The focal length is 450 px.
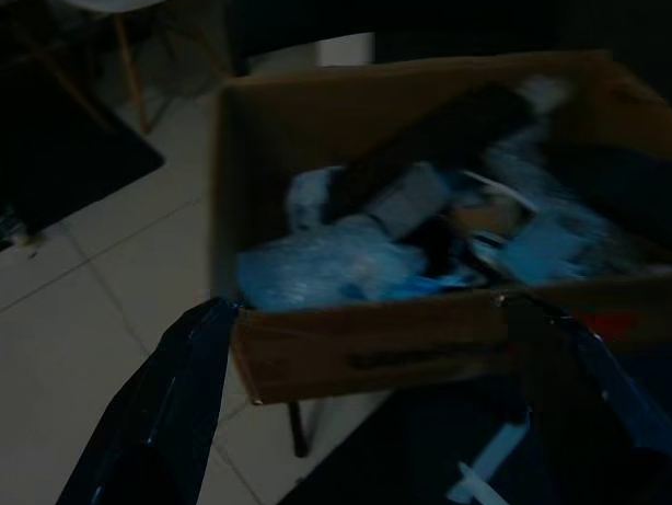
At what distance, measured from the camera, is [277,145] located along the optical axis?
56.3cm

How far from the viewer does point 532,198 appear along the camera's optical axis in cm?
43.1

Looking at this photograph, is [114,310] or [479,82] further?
[114,310]

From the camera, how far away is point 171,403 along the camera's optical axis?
72 mm

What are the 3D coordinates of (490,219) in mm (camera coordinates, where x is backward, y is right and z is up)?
(-429, 148, 31)

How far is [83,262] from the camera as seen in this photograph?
1.129 meters

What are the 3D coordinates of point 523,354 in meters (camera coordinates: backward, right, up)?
(-0.094, 0.040, -0.021)

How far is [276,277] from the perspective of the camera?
0.411m

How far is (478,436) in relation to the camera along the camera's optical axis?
0.811 m

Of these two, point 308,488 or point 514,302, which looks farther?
point 308,488

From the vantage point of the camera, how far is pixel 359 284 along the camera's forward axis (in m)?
0.392

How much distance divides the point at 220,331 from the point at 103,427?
33 mm

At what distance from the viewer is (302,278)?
402 millimetres

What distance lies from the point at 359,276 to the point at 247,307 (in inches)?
4.13

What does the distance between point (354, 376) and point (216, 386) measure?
328 millimetres

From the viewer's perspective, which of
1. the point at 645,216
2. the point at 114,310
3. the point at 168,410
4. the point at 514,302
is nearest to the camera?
the point at 168,410

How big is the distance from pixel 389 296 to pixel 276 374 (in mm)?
119

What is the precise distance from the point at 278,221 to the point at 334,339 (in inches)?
10.88

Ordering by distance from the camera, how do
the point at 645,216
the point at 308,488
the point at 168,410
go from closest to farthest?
the point at 168,410 < the point at 645,216 < the point at 308,488

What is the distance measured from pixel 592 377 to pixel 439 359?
342mm

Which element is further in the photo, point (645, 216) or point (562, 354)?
point (645, 216)

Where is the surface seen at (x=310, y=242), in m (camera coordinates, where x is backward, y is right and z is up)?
(-0.417, -0.023, 0.009)

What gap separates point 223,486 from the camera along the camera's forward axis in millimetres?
781
